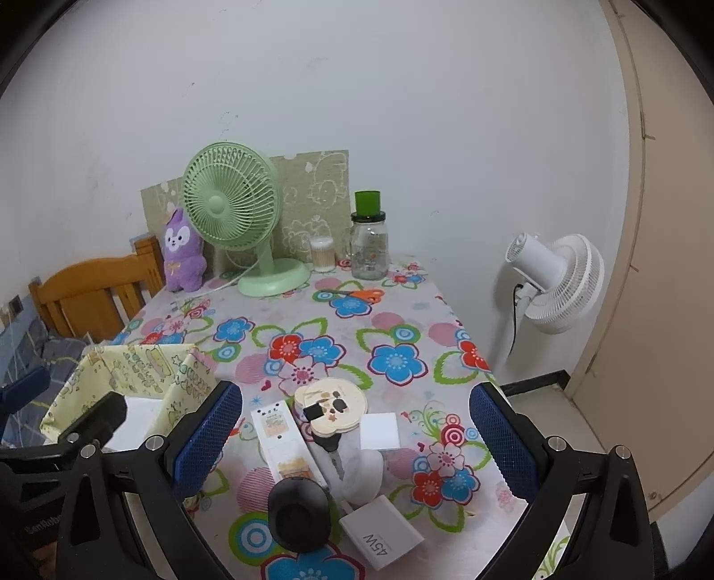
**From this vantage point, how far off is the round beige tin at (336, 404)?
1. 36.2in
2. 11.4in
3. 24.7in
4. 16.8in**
2. 11.4in

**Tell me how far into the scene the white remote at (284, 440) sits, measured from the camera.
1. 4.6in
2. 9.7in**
2. 9.7in

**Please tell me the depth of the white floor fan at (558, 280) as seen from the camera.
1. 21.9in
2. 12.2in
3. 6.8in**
1. 21.9in

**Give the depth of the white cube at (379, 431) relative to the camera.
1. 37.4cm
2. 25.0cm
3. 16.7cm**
2. 25.0cm

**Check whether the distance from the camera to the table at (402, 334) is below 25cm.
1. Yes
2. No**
2. No

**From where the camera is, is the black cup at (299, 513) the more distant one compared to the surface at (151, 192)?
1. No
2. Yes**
1. No

